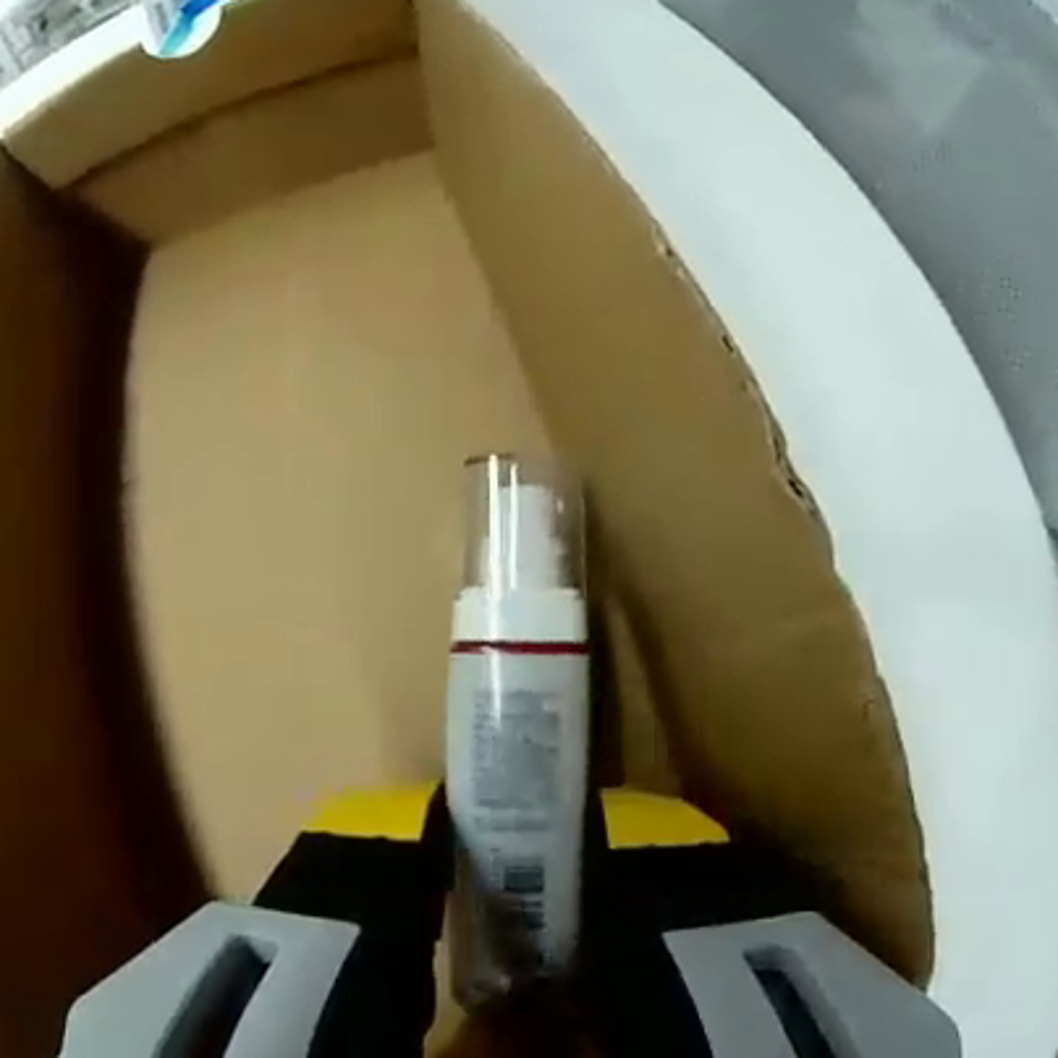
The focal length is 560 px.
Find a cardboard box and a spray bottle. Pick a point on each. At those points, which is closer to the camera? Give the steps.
Cardboard box: at (213, 320), depth ≈ 16.1 cm
Spray bottle: at (517, 784), depth ≈ 9.5 cm
Comparison: 9.5 < 16.1
Closer to the camera: spray bottle
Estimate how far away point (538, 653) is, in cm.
10.4
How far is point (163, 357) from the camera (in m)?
0.157
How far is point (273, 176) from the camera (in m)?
0.168
